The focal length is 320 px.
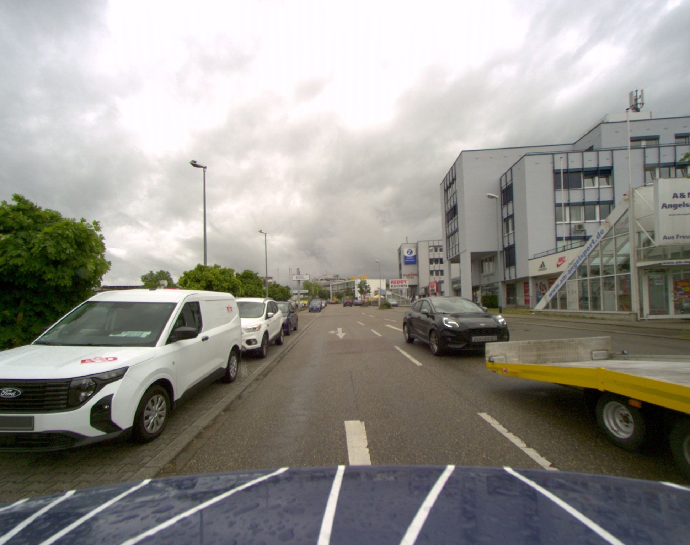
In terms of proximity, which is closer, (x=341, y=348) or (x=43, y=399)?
(x=43, y=399)

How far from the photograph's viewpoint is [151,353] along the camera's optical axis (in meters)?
3.81

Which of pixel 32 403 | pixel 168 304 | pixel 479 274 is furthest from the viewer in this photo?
pixel 479 274

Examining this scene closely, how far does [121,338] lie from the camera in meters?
5.02

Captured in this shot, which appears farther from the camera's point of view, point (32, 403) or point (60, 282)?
point (60, 282)

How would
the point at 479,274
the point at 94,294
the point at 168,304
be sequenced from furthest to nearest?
the point at 479,274 > the point at 94,294 > the point at 168,304

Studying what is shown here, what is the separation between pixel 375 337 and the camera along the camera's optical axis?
1346 centimetres

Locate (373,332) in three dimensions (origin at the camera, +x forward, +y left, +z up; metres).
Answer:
(15.44, -1.41, -2.91)

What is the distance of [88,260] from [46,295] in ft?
2.92

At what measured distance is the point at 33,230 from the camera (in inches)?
219

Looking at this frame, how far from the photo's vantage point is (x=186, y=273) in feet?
43.4

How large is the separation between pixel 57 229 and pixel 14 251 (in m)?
0.78

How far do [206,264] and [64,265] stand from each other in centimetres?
914

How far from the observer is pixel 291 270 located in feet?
145

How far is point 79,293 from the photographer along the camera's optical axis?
639cm

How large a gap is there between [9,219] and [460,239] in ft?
120

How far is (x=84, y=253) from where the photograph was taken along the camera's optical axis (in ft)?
19.9

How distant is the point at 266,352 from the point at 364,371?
126 inches

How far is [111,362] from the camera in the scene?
358 cm

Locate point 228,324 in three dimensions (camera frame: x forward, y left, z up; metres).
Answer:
(6.24, 2.27, -1.03)

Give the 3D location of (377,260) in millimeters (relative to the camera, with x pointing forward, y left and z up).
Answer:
(61396, -6188, 2214)

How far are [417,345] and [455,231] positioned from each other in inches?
1234

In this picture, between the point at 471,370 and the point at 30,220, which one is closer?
the point at 30,220
